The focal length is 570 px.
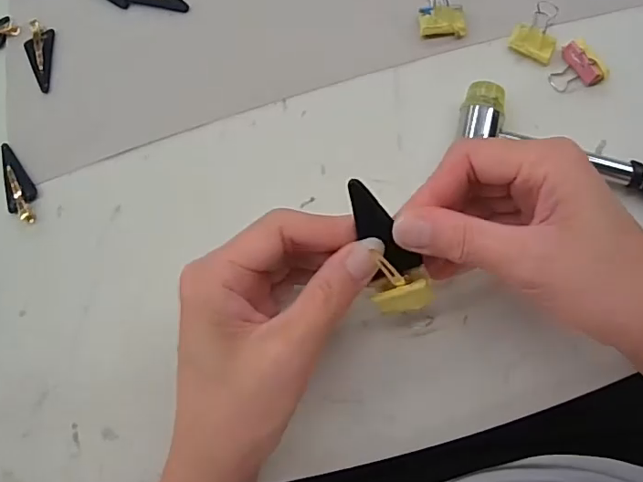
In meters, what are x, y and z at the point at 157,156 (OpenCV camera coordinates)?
(-0.100, -0.050, 0.328)

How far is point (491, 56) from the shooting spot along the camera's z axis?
30.9 cm

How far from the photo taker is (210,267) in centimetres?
23.1

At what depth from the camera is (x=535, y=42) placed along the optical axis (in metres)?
0.30

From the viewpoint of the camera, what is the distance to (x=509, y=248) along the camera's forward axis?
213 millimetres

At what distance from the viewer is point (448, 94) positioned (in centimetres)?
31.0

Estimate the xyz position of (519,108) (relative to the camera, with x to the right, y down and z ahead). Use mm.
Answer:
(113, -75, 302)

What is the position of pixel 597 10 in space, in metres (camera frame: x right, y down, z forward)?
(0.175, -0.144, 0.305)

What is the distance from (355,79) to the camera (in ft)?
1.04

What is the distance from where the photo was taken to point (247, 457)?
0.753 ft

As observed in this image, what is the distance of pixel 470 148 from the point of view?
228 mm

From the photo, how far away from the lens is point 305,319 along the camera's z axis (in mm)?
229
